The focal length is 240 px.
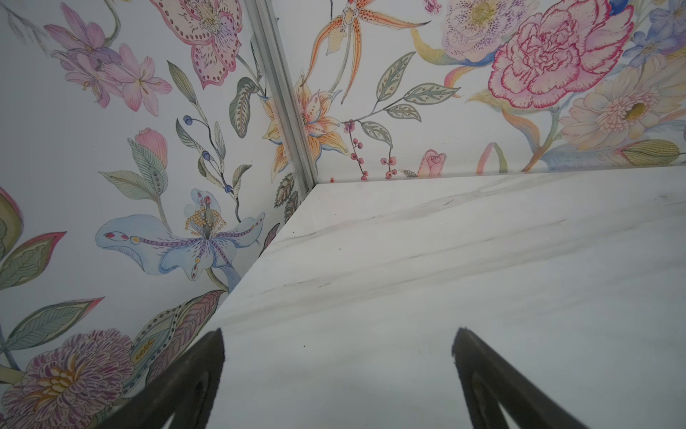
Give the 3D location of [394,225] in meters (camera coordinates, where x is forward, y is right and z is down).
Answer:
(0.357, 0.081, 0.023)

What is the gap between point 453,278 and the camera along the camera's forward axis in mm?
260

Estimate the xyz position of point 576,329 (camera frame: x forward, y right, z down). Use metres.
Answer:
(0.194, 0.191, 0.092)

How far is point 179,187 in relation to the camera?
1.037ft

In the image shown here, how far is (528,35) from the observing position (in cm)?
34.9

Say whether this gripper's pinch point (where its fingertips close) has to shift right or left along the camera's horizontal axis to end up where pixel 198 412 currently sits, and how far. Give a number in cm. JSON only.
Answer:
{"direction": "left", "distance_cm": 4.7}

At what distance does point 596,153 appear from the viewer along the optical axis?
0.391m

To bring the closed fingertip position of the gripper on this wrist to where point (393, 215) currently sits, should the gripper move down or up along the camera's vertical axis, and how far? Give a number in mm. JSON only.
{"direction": "up", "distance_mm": 40}

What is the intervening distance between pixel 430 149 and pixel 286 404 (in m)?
0.439

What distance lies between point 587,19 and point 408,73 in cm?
23.6

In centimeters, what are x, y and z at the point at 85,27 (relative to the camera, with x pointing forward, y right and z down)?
(23.1, -24.6, -16.3)

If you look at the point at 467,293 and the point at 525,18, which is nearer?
the point at 467,293

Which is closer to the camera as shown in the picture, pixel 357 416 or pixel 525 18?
pixel 357 416

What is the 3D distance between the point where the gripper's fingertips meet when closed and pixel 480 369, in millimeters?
49

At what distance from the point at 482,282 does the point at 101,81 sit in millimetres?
433

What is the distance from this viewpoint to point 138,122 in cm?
27.3

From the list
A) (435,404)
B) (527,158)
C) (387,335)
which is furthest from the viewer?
(527,158)

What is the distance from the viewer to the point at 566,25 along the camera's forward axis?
1.089ft

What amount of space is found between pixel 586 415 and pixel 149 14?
525 mm

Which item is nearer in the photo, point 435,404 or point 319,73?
point 435,404

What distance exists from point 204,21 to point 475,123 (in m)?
0.457

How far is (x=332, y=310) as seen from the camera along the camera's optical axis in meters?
0.258

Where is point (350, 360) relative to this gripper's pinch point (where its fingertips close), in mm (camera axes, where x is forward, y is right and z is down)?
(117, 10, 74)

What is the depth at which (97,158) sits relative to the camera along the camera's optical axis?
241 mm

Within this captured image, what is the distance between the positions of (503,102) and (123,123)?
20.88 inches

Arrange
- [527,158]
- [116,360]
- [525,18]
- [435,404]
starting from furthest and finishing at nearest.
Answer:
1. [527,158]
2. [525,18]
3. [116,360]
4. [435,404]

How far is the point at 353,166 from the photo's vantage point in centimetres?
54.6
